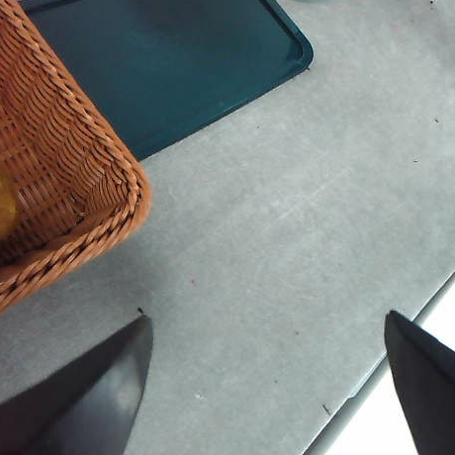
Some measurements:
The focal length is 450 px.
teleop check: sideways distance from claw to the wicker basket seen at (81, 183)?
Left 13.2 centimeters.
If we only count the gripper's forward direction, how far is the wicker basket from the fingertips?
19.6 centimeters.
